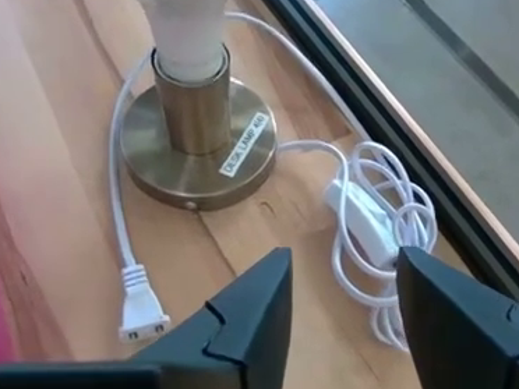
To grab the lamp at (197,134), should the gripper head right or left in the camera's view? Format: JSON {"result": "left"}
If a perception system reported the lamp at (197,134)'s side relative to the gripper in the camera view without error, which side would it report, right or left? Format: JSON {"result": "left"}
